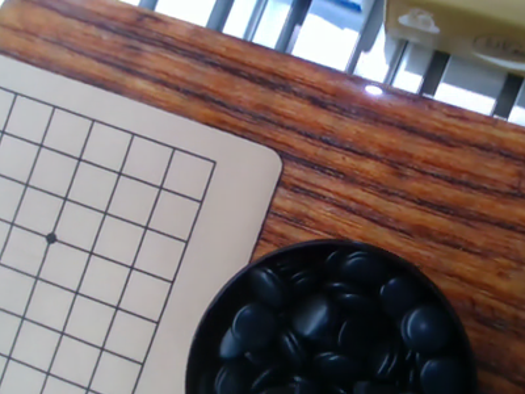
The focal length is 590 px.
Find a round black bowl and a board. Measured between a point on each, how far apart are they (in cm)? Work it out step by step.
Round black bowl: pixel (299, 258), depth ~ 26.7 cm
Board: pixel (92, 198), depth ~ 32.1 cm
Difference across the image ~ 11.9 cm
Depth difference = 32.1 - 26.7 = 5.4 cm
Total distance = sqrt(difference across the image**2 + depth difference**2) = sqrt(11.9**2 + 5.4**2) = 13.1 cm
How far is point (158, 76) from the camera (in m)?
0.323
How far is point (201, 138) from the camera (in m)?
0.318
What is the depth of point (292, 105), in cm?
31.6
